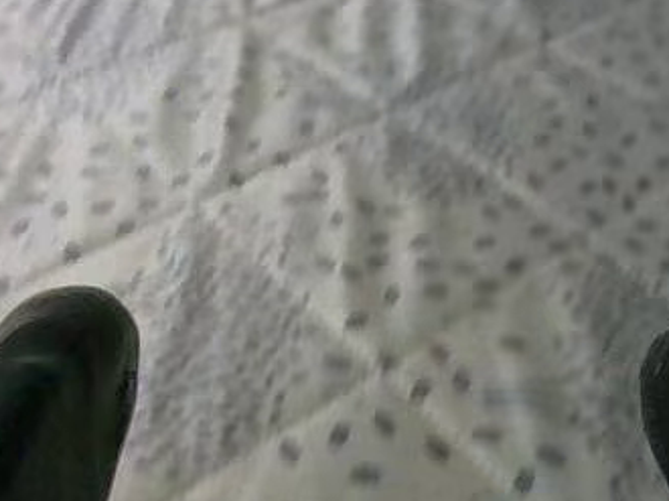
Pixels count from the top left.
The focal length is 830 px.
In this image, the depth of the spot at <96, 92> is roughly 14.2 inches.
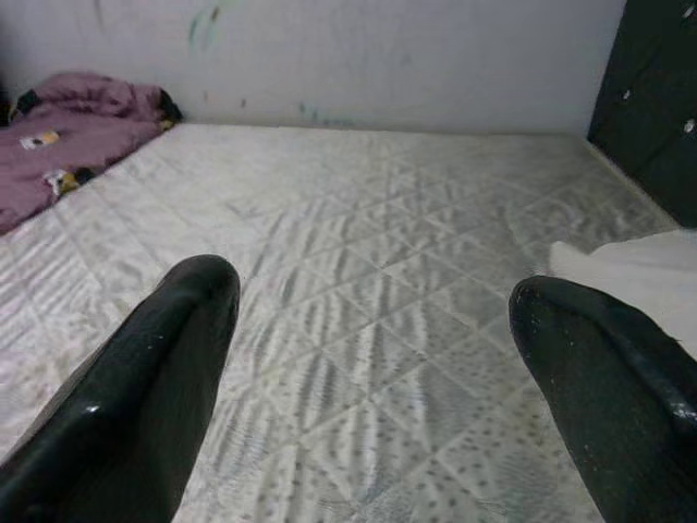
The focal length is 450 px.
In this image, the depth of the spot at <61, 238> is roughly 32.7 inches.
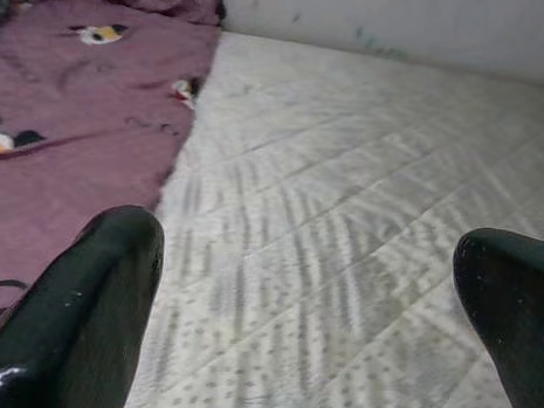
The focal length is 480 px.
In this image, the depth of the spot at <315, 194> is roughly 29.1 inches.
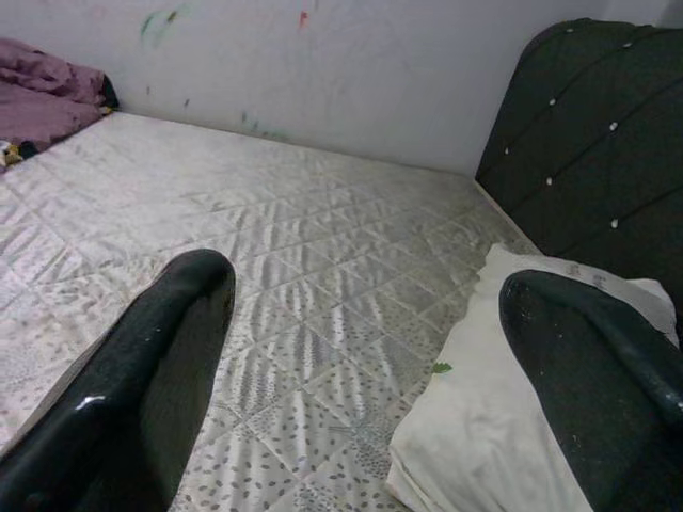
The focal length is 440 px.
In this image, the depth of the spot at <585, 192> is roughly 40.8 inches.
